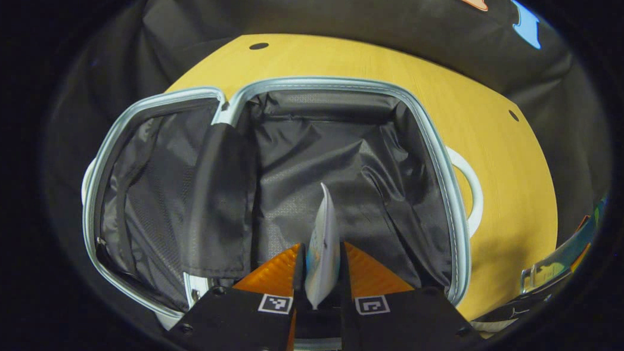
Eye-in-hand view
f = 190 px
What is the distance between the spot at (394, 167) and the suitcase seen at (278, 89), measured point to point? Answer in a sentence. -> It's about 188 millimetres.
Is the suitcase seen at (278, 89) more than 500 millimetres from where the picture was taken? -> No.
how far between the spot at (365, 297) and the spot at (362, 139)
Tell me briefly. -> About 220 millimetres, straight-line.
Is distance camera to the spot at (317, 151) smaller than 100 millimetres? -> No.
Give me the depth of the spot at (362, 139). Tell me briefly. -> Approximately 247 millimetres.
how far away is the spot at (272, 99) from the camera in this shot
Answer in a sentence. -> It's 225 millimetres away.
